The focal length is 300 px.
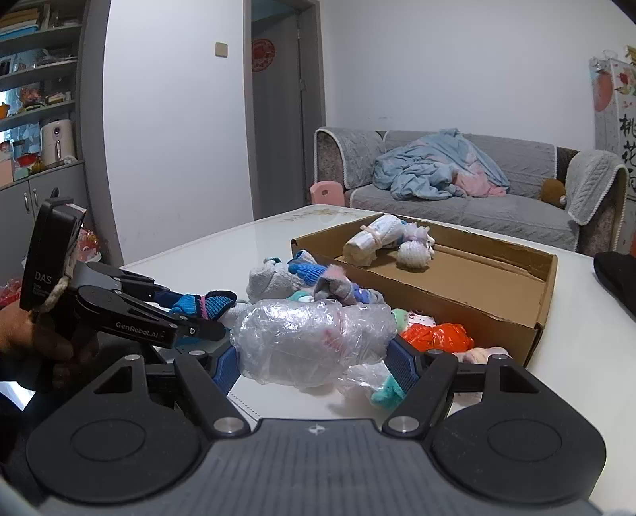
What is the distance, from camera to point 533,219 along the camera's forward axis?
1023 millimetres

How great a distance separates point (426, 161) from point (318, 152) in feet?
1.970

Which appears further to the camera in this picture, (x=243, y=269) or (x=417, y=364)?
(x=243, y=269)

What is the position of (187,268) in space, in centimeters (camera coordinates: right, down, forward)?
(-21.8, -0.2, 47.0)

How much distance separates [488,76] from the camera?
1.352 metres

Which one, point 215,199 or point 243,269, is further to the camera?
point 215,199

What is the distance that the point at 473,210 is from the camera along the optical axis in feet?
3.921

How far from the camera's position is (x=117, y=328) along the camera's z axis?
17.7cm

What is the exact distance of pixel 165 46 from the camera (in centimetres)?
100.0

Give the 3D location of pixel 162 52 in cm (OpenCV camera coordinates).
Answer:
(-75.1, -107.3, 100.4)

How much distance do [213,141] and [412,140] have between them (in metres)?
1.253

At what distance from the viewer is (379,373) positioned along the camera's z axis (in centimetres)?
18.6

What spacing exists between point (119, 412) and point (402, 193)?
4.765 ft

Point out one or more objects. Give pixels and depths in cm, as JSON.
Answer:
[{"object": "grey sofa", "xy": [457, 206], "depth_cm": 124.0}]

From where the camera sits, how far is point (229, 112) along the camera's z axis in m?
1.447

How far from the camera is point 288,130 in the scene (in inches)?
87.40

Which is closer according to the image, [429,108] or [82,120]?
[82,120]

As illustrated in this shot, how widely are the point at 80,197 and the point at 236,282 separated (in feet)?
5.334
